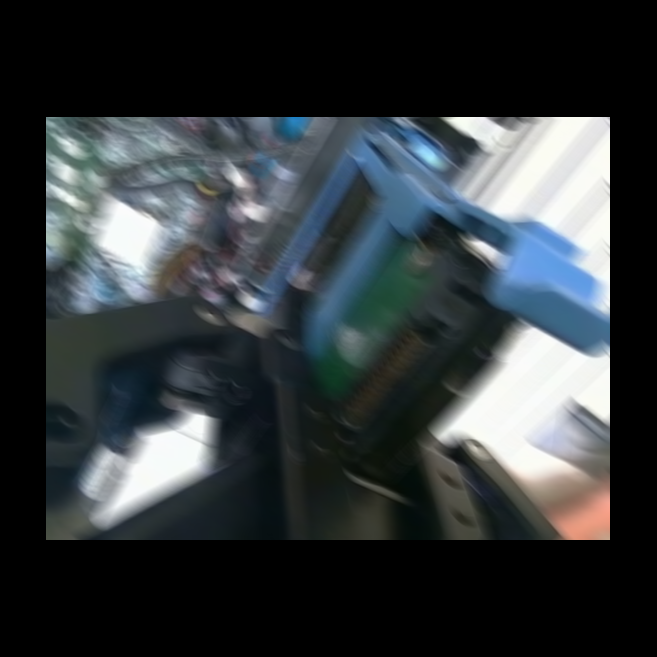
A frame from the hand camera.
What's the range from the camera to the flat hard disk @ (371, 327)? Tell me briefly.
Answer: Roughly 10.7 cm from the viewpoint.
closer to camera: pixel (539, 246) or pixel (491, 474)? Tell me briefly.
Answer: Pixel (539, 246), it seems.
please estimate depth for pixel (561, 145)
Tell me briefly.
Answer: About 37.2 cm.
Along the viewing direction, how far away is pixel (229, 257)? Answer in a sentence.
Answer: That's 32.7 cm.
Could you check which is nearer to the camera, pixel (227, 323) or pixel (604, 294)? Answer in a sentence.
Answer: It's pixel (227, 323).
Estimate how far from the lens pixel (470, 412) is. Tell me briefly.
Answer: Looks like 48.9 cm.
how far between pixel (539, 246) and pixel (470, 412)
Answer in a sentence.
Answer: They're about 42.8 cm apart.
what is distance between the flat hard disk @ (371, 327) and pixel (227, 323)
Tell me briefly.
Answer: Somewhere around 3.3 cm.
